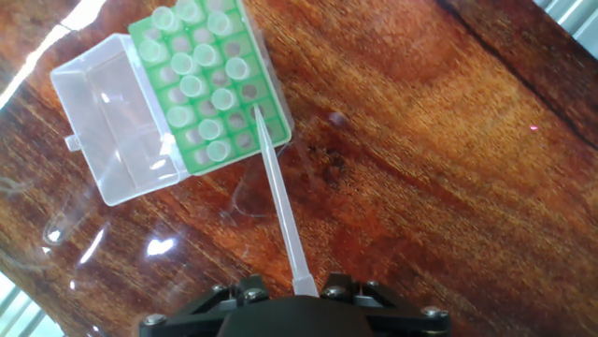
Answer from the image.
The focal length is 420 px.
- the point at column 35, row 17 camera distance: 44.7 cm
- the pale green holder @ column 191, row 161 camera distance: 32.1 cm
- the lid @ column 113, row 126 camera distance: 39.7 cm
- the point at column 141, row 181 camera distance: 39.8 cm
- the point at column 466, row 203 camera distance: 45.6 cm
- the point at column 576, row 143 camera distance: 44.2 cm
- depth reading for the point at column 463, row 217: 45.8 cm
